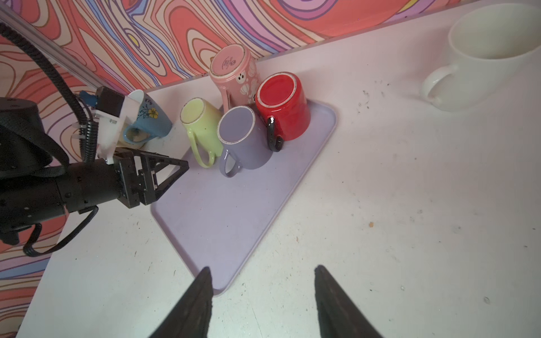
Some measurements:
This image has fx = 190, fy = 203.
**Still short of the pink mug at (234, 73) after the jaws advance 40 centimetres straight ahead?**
nope

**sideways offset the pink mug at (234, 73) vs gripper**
It comes to 40 millimetres left.

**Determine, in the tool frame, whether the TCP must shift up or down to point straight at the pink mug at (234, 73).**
Go up.

